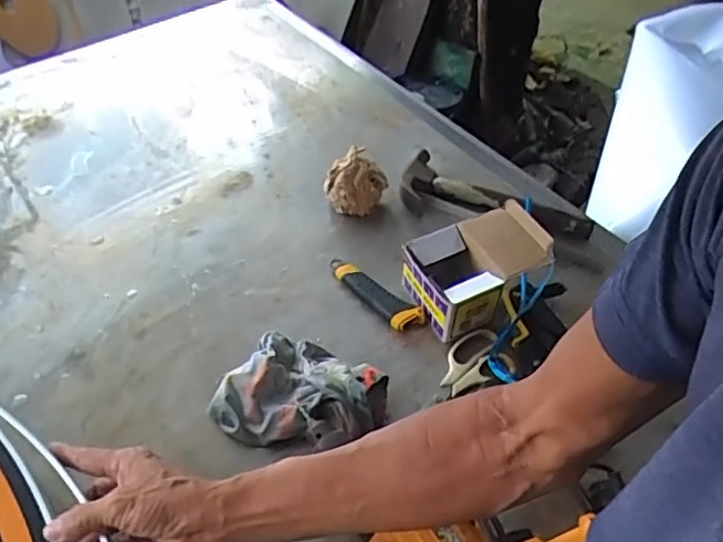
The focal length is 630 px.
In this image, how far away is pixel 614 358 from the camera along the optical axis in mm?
360

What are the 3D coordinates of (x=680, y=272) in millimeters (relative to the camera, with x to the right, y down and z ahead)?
(160, 1, 315)

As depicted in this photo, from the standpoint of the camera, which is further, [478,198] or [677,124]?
[677,124]

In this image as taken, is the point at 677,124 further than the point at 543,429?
Yes

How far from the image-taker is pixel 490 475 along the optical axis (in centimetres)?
43.7

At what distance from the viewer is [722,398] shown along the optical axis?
10.16 inches

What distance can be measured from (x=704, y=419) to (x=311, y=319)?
0.59 m

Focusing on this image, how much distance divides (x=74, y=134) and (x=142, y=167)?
13.5 cm

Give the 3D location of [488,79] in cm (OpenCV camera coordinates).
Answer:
(41.6, -63.0, 205.4)

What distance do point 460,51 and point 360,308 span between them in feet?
4.58

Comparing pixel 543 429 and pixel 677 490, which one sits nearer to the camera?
pixel 677 490

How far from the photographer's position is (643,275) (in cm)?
33.7

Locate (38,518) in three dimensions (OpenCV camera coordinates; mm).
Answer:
(-251, 192, 485)

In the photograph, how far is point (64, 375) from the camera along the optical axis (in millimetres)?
742

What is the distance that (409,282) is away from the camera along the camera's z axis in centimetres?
82.2

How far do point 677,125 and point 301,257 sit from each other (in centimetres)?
89.5

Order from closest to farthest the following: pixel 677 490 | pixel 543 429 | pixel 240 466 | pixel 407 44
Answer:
pixel 677 490
pixel 543 429
pixel 240 466
pixel 407 44

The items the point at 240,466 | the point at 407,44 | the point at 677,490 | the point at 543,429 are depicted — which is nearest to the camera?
the point at 677,490

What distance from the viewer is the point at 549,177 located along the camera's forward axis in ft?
6.78

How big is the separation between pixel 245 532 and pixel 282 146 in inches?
28.45

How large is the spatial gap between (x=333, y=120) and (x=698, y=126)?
0.76 meters

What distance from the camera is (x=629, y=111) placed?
129.2 centimetres

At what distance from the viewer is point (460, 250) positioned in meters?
0.81
